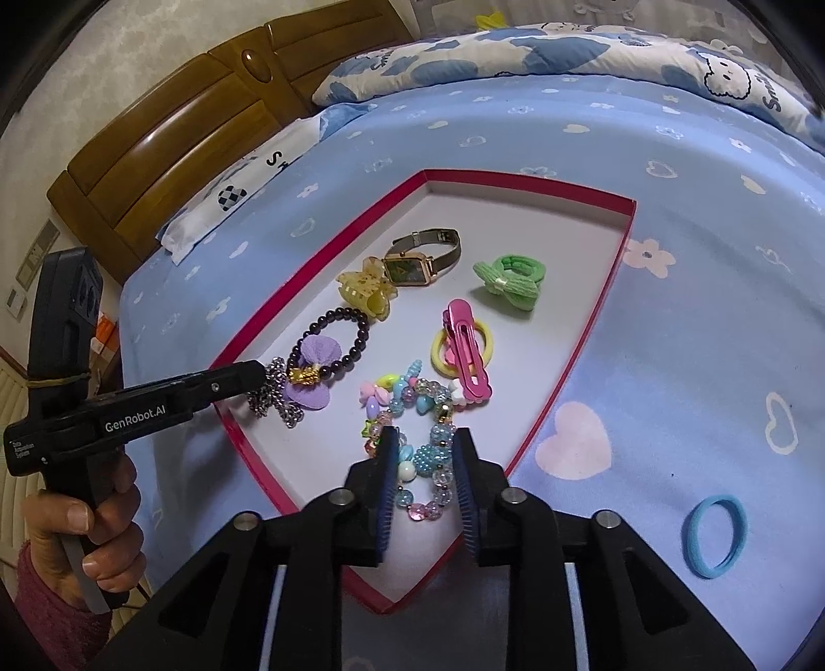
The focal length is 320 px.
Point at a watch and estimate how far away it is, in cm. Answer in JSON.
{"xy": [408, 269], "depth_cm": 22.0}
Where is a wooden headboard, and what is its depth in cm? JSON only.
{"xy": [207, 124], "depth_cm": 71.1}
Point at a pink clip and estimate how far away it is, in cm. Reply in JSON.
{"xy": [459, 324], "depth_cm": 17.2}
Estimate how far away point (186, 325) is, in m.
0.343
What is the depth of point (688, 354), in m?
0.131
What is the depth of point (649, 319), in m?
0.152
